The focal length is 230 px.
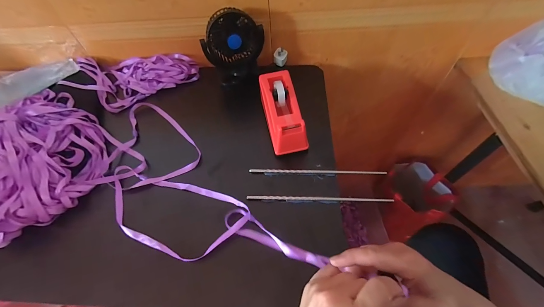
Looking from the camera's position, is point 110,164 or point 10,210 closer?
point 10,210

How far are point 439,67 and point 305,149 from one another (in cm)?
47.6

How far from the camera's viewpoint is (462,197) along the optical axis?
3.937 ft

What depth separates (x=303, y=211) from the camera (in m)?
0.35

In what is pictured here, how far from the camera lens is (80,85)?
0.53 meters

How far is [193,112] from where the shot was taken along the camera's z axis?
56.5 centimetres

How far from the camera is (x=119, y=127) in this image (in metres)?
0.52

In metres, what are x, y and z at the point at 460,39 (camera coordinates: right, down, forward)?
(0.444, -0.269, 0.546)

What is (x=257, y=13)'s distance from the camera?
49.6 centimetres

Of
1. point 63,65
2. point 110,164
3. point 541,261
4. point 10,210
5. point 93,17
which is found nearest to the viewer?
point 10,210

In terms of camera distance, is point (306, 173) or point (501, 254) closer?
point (306, 173)

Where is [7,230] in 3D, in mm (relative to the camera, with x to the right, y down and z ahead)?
(-386, 111, 338)

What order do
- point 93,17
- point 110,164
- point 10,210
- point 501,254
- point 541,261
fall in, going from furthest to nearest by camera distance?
point 541,261, point 501,254, point 93,17, point 110,164, point 10,210

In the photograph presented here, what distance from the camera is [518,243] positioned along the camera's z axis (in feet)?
3.47

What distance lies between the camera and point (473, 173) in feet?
3.59

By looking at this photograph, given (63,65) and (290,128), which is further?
(63,65)

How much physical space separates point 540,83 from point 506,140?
12.2 centimetres

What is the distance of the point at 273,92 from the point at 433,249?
515 mm

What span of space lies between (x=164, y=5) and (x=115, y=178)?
0.37 meters

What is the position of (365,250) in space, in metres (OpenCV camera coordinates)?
(0.099, 0.102, 0.244)

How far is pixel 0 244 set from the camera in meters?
0.34

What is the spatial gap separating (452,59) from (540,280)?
845 millimetres

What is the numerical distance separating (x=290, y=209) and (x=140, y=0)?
52.8 centimetres
